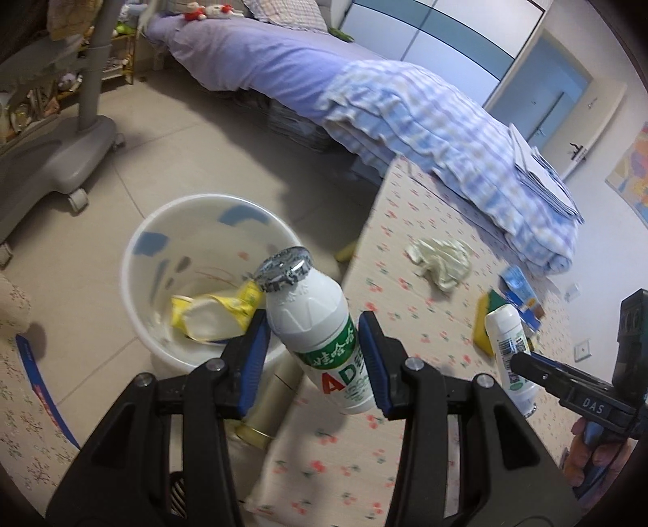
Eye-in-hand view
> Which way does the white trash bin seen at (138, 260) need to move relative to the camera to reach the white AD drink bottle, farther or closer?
Closer.
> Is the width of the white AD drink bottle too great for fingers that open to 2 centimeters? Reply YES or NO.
YES.
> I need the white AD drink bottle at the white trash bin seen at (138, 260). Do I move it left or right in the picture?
Left.
